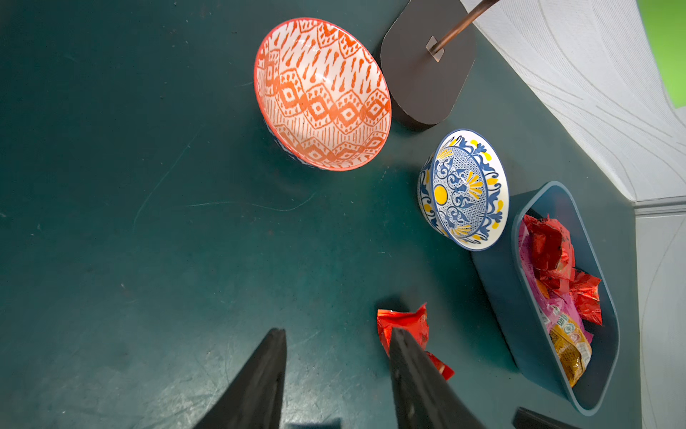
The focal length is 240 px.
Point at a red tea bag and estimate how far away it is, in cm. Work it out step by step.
Position in the image: (584, 285)
Edge pixels: (585, 273), (586, 320)
Size in the image = √((586 - 585)² + (320 - 273)²) = 47 px
Actual size ≈ 6.0 cm
Depth = focal length × actual size / size in the image = 240 × 6.0 / 47 = 30.6 cm
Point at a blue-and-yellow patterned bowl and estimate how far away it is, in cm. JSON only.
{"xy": [463, 197], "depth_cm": 28.0}
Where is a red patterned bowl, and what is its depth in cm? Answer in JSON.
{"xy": [320, 84], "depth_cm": 22.1}
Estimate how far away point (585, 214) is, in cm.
46.1
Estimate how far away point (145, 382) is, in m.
0.161
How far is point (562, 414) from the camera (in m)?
0.352
